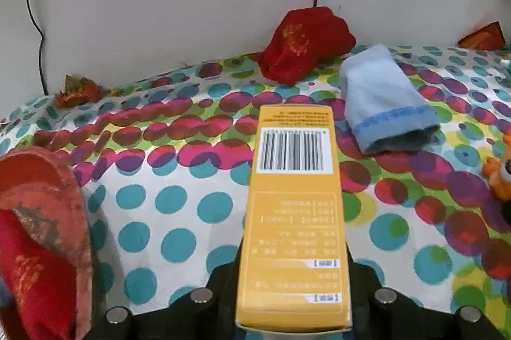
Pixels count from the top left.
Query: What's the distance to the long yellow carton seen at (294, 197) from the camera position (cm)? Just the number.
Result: 8.8
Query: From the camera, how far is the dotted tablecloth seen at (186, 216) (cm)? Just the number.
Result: 17.5
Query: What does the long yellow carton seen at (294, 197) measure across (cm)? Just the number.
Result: 2.9
